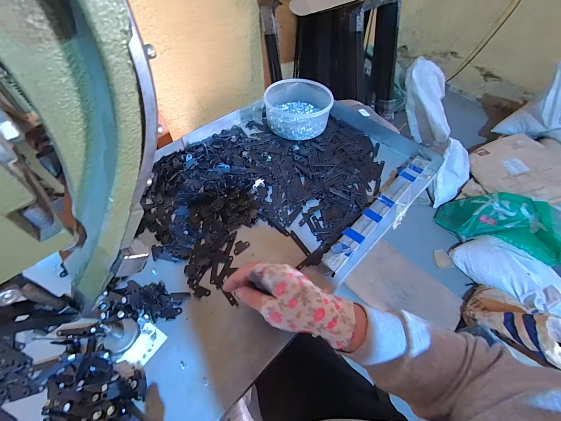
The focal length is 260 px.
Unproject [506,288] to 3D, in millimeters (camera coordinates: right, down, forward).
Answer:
(1026, 354, 1195)

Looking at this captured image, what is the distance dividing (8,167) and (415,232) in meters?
1.758

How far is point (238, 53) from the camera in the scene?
1339mm

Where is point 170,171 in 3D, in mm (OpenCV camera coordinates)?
(-209, -73, 497)

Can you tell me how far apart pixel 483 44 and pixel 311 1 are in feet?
5.636

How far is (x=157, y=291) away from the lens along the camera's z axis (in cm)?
37.1

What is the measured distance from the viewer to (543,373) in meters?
0.250

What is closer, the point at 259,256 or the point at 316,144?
the point at 259,256

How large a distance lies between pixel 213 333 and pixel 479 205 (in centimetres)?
161.8

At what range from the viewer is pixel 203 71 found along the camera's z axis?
1259 millimetres

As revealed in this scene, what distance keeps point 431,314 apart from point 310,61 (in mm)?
1494

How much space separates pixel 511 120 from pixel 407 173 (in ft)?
6.763

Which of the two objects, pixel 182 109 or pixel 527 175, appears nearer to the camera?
pixel 182 109

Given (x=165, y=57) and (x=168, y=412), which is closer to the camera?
(x=168, y=412)

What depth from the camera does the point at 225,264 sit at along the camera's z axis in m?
0.405

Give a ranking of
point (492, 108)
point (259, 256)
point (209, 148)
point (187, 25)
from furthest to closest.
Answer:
point (492, 108) > point (187, 25) > point (209, 148) > point (259, 256)

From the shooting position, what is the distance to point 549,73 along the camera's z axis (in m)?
1.553

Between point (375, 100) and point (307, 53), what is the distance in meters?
0.533

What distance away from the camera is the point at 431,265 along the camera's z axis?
4.919ft

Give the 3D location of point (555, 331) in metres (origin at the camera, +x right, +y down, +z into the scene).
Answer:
(0.960, 0.421, 0.918)

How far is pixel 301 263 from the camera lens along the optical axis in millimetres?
409

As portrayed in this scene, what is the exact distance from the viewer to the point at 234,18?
121.4 cm

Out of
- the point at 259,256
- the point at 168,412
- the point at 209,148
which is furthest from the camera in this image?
the point at 209,148
